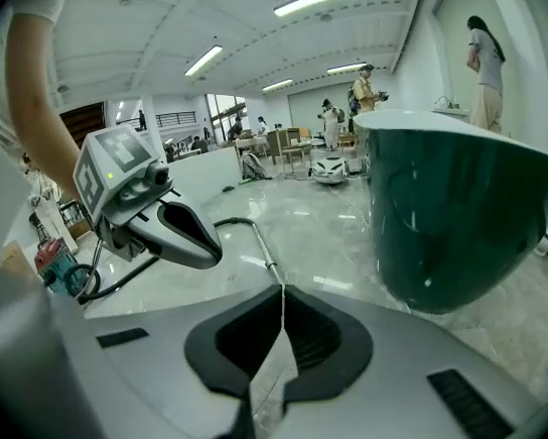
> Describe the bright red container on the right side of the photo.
The container on the right is not red; it is glossy dark green with a pale rim.
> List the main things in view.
grippers, green container, hose, people, tables, chairs, ceiling lights
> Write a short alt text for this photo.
A wide-angle gripper view of a bright room with a shiny floor, a second gripper on the left, and people in the background.
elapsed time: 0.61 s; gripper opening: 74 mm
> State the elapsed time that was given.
The elapsed time given is 0.61 s.
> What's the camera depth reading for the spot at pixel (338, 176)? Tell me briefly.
About 128.1 cm.
